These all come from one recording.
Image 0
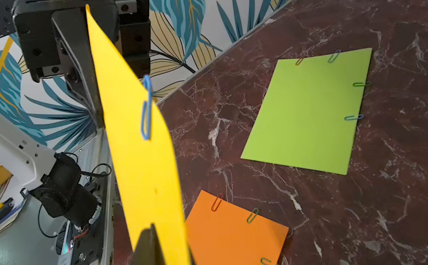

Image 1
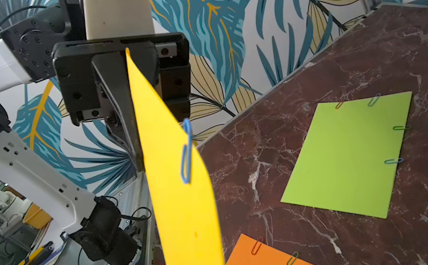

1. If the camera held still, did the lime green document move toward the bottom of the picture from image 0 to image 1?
Yes
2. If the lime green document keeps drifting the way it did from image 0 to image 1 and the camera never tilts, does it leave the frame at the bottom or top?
Bottom
